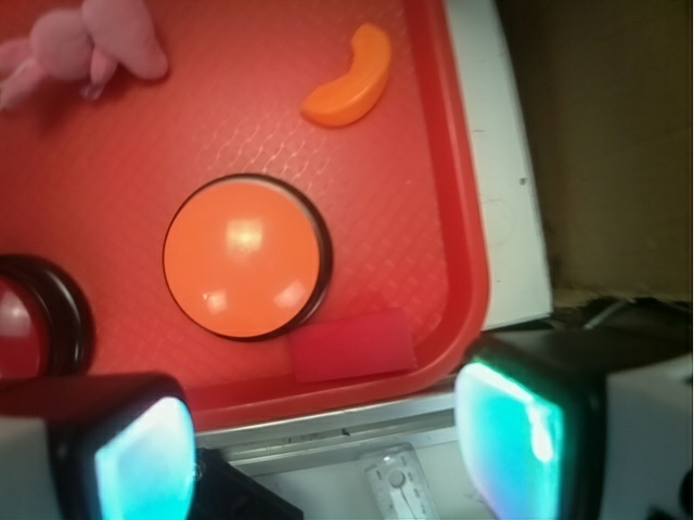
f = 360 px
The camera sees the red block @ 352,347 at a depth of 189mm.
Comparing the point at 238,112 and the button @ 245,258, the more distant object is the point at 238,112.
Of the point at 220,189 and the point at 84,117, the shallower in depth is the point at 220,189.
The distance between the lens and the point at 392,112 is 206mm.
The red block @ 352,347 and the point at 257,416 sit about 65mm from each other.
